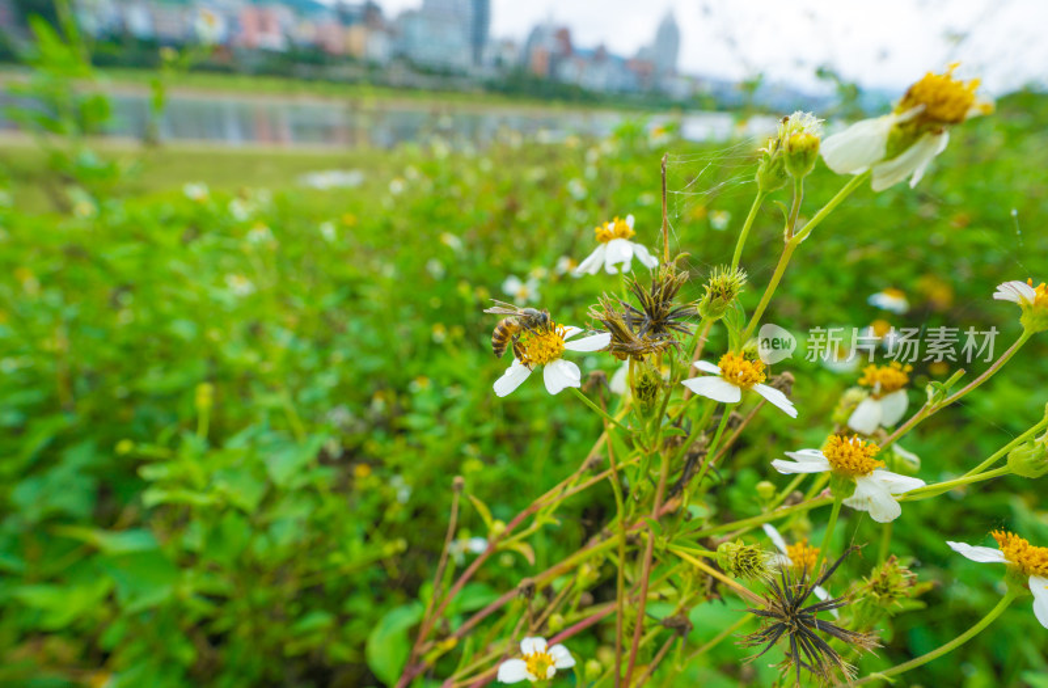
How much distance lies between the green stem seen at (947,645) and the white petal seen at (905,163), point to point? A rough figure will do.
9 cm
Depth to the white daisy flower seen at (905,131), please. A rough figure will do.
10 cm
Tell me the distance between the point at (802,157) and the point at (924,140). A rough figure will do.
2 cm
For this image, is the yellow flower center seen at (942,97) less than 24 cm away from the camera? (yes/no)
Yes
Using depth, how far is the point at (887,147) from the point at (786,163)? A rough figure will do.
2 cm
